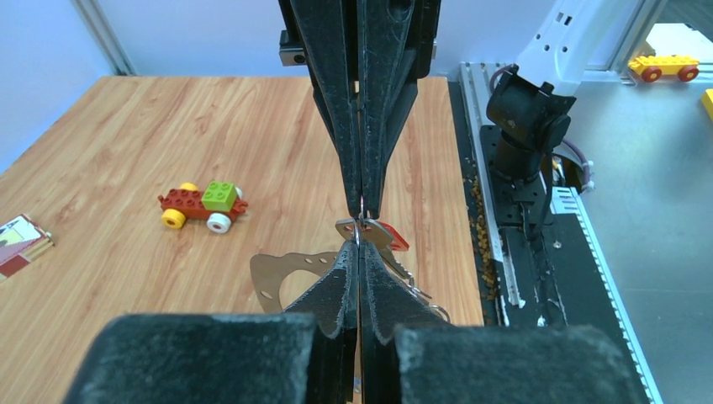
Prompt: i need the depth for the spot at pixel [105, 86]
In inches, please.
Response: Around 28.2 inches.

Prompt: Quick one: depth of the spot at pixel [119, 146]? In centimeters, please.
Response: Maybe 59.3 centimeters.

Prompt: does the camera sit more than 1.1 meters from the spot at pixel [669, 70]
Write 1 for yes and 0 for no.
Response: 0

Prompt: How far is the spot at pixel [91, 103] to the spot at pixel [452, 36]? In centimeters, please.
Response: Somewhere around 69.6 centimeters.

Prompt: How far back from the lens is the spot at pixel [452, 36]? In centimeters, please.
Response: It's roughly 69.1 centimeters from the lens.

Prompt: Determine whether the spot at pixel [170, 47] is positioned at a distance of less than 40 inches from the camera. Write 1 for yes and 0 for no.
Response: 1

